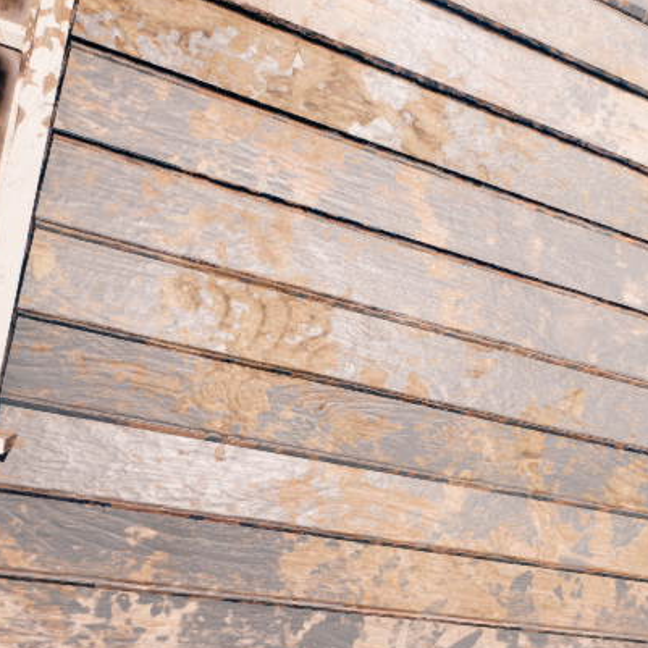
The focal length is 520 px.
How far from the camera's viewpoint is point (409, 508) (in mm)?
1484

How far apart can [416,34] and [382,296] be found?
2.33 feet

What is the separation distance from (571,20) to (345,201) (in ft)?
2.93

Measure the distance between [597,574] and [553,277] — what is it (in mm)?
993

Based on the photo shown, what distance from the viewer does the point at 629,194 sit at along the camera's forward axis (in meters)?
1.76

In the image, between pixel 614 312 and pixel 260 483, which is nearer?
pixel 260 483

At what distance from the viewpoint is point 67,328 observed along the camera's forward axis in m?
1.24

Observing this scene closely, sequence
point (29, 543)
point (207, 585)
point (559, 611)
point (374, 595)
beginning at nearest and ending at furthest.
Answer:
point (29, 543), point (207, 585), point (374, 595), point (559, 611)

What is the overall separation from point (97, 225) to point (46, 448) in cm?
56

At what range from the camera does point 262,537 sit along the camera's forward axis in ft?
4.45

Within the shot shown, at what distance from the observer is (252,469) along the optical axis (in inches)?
53.3

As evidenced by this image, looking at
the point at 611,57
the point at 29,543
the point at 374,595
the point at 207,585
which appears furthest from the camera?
the point at 611,57

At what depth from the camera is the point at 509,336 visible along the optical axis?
1596mm

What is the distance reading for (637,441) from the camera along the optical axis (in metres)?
1.73

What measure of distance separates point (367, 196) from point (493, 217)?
40cm

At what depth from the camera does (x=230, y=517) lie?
1.31 meters

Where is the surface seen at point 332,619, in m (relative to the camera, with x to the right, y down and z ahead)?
(0.02, 0.86, 1.40)

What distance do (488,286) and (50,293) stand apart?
1.20 metres

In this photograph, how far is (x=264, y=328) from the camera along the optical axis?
1.38 meters

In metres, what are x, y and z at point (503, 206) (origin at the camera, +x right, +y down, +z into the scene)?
(0.52, -0.33, 1.62)

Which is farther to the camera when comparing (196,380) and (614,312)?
(614,312)

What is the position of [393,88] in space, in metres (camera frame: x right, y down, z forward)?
(0.18, -0.63, 1.53)

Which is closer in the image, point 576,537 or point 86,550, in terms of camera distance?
point 86,550
